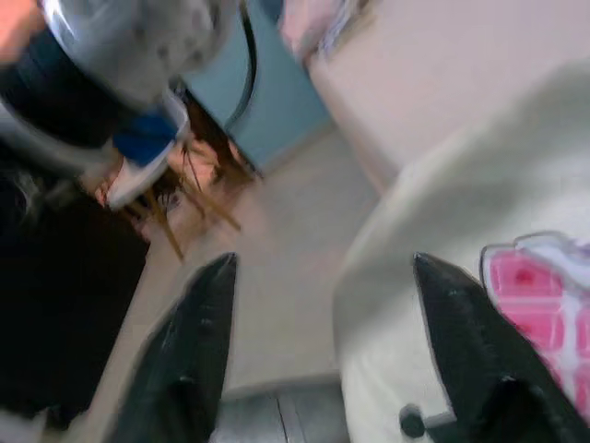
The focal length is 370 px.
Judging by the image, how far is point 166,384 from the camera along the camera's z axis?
0.066 metres

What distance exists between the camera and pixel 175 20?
5.92 inches

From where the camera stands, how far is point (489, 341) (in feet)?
0.237

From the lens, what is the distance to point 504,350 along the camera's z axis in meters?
0.070

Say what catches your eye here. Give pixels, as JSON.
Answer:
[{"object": "floor", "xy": [267, 276]}]

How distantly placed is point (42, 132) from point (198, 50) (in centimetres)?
8.2

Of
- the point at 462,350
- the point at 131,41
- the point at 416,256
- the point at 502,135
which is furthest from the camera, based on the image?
the point at 502,135

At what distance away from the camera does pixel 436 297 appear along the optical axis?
0.304 feet

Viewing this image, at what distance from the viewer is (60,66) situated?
154 millimetres

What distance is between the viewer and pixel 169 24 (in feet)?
0.492

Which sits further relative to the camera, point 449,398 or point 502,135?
point 502,135

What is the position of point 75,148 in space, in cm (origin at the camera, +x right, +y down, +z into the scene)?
(-10.7, -3.3, 18.0)

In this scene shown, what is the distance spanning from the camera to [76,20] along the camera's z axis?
142 mm

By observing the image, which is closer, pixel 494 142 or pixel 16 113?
pixel 16 113

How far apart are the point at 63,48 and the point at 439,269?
163mm

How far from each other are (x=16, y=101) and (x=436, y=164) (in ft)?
0.920

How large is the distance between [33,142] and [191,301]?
0.464 ft

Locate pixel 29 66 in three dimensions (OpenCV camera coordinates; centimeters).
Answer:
(-11.4, -6.4, 15.8)
